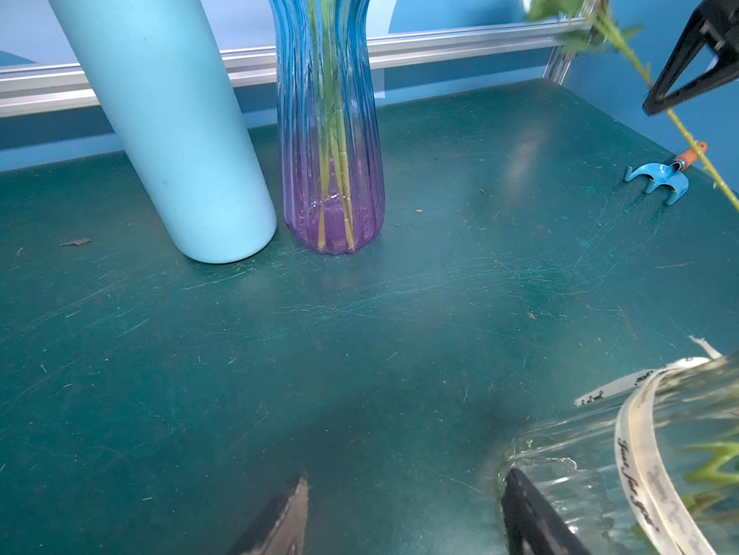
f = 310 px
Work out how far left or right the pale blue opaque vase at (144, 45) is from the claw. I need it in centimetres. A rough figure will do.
left by 15 centimetres
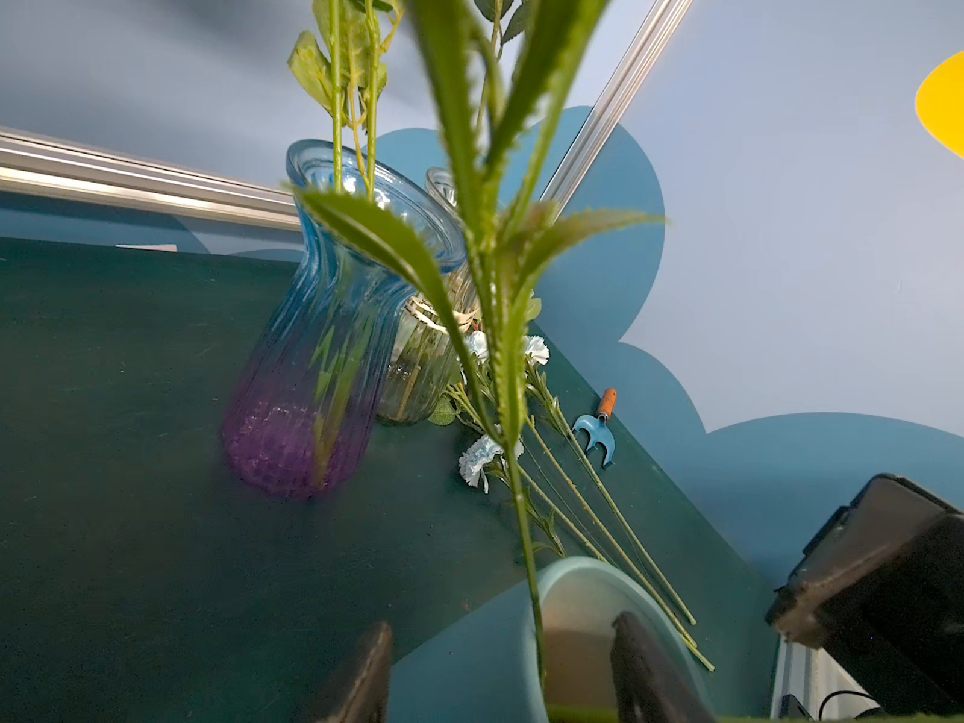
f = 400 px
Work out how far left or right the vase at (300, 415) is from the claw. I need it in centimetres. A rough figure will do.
left by 13 centimetres
